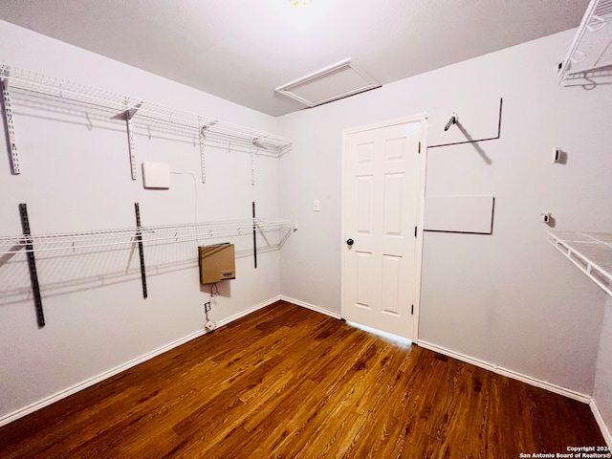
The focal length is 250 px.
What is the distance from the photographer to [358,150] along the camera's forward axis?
255cm

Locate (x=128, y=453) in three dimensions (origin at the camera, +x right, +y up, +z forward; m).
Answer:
(-0.98, -1.24, 1.37)

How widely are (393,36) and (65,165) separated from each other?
2.40 m

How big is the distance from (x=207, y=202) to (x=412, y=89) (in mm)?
2206

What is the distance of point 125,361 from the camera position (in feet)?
6.68

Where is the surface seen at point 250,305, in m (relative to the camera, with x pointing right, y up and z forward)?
(-0.69, -0.94, 3.05)

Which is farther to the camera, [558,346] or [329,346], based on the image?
[329,346]

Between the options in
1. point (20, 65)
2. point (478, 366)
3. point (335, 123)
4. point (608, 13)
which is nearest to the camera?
point (608, 13)

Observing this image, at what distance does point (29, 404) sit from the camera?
1.62 m

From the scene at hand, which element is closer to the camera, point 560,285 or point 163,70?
point 560,285

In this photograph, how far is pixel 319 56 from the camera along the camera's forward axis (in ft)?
6.10

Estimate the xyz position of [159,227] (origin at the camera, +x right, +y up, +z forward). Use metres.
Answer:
(-1.29, 0.02, 2.17)

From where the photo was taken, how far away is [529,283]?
1.80 meters

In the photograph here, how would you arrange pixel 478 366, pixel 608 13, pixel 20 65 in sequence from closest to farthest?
1. pixel 608 13
2. pixel 20 65
3. pixel 478 366

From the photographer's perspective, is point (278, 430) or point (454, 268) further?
point (454, 268)

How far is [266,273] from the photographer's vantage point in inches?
127

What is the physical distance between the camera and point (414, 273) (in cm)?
231

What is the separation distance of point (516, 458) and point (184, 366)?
2.29m

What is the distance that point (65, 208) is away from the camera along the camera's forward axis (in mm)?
1716

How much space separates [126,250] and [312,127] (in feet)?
7.27

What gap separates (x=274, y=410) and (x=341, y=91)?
9.04 feet

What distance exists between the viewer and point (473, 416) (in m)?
1.58

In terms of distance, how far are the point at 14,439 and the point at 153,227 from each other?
58.2 inches
